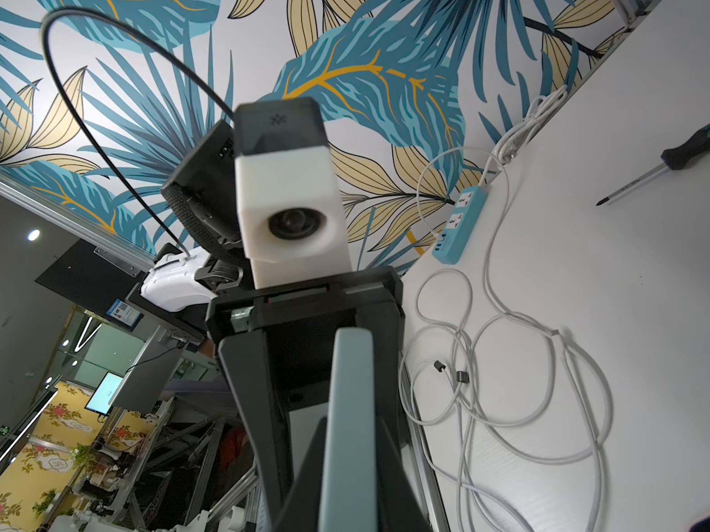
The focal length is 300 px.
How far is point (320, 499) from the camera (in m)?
0.06
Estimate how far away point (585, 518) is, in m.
0.28
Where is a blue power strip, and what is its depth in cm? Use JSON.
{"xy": [448, 247], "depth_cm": 60.2}
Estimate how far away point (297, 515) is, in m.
0.06
